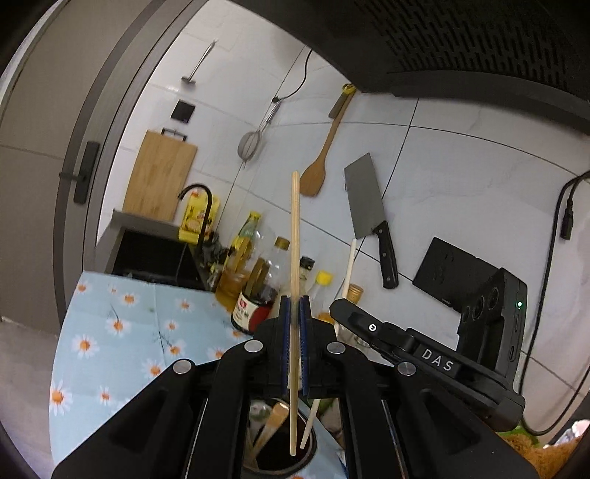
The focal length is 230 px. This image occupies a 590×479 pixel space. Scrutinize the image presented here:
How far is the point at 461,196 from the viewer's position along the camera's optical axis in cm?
30.9

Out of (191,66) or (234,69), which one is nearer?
(191,66)

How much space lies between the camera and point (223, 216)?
3.470 ft

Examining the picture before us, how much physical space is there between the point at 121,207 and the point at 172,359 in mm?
799

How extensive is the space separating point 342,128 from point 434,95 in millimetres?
277

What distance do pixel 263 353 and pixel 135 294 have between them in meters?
0.557

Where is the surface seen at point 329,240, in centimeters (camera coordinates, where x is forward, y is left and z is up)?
(52.7, -7.6, 1.4)

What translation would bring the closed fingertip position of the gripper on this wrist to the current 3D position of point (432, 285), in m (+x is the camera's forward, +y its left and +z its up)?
(0.192, -0.223, -0.029)

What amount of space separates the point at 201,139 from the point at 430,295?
1022 mm

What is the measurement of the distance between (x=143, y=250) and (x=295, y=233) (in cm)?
95.8

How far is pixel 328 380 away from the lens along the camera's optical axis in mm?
68

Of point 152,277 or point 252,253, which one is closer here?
point 252,253

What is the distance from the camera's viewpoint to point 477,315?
146 mm

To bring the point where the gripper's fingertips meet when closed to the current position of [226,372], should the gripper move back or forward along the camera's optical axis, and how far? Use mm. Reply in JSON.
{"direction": "back", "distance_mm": 66}

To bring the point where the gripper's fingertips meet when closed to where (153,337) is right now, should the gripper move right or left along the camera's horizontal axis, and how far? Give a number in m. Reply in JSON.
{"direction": "left", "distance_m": 0.294}

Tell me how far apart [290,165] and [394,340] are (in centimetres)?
67.6

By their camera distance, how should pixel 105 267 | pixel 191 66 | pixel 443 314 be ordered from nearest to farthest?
pixel 443 314 < pixel 105 267 < pixel 191 66

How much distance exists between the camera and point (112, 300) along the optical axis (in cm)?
39.1

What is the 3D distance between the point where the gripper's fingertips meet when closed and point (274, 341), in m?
0.046

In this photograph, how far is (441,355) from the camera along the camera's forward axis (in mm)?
95

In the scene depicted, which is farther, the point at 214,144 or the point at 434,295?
the point at 214,144

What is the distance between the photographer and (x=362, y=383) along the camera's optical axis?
0.199 ft

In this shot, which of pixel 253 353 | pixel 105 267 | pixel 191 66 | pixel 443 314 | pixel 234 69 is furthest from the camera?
pixel 234 69

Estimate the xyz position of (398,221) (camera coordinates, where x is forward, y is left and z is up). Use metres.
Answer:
(0.400, -0.193, 0.047)

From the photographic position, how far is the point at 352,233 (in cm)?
48.0

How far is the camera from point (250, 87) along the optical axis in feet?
2.888

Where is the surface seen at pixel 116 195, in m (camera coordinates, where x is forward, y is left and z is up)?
(0.754, 0.792, 0.227)
